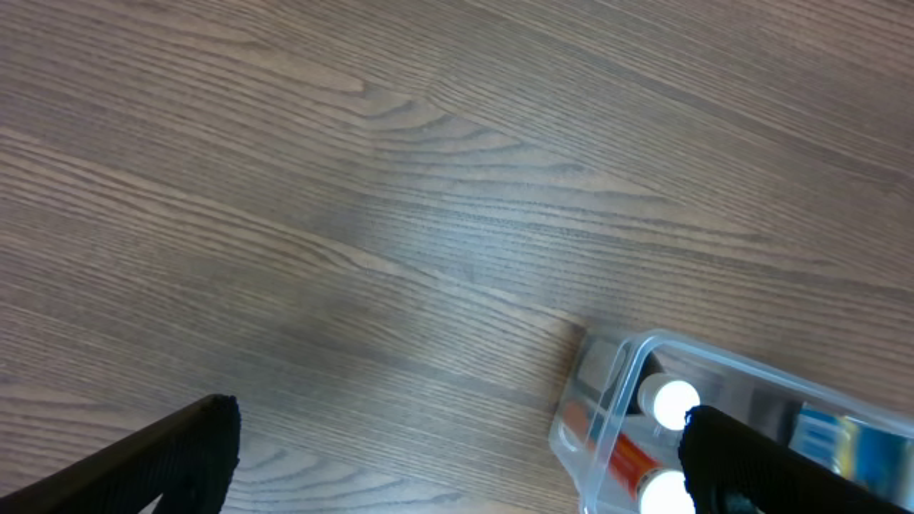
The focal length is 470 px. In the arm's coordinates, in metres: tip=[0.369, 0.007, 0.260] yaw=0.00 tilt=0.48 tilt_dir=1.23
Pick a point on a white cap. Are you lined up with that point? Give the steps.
White cap: pixel (667, 394)
Where the gripper would land: (397, 301)
Offset right in the picture ≈ 0.153 m
Offset up in the picture ≈ -0.046 m
Picture right, in the arm's axes = (cos(yaw), sin(yaw)) = (cos(0.00), sin(0.00)) = (1.000, 0.000)
Picture up, in the arm's axes = (-sin(yaw), cos(yaw)) = (0.000, 1.000)
Move = offset right × picture right + offset up × picture up = 0.153 × (1.000, 0.000) + (-0.046) × (0.000, 1.000) = (0.153, -0.046) m
New position = tip + move = (0.369, 0.007) + (0.153, -0.046) = (0.522, -0.039) m
Distance to move = √(0.153² + (-0.046)²) = 0.160 m
Lined up (within 0.02 m)? 0.160 ≥ 0.02, so no
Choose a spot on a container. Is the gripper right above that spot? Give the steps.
Container: pixel (766, 397)
Where the gripper would land: (397, 301)
Offset right in the picture ≈ 0.328 m
Offset up in the picture ≈ -0.089 m
Picture right, in the arm's axes = (cos(yaw), sin(yaw)) = (cos(0.00), sin(0.00)) = (1.000, 0.000)
Picture up, in the arm's axes = (-sin(yaw), cos(yaw)) = (0.000, 1.000)
Move = offset right × picture right + offset up × picture up = 0.328 × (1.000, 0.000) + (-0.089) × (0.000, 1.000) = (0.328, -0.089) m
New position = tip + move = (0.369, 0.007) + (0.328, -0.089) = (0.697, -0.082) m
Distance to move = √(0.328² + (-0.089)²) = 0.340 m
Lined up (within 0.02 m)? 0.340 ≥ 0.02, so no
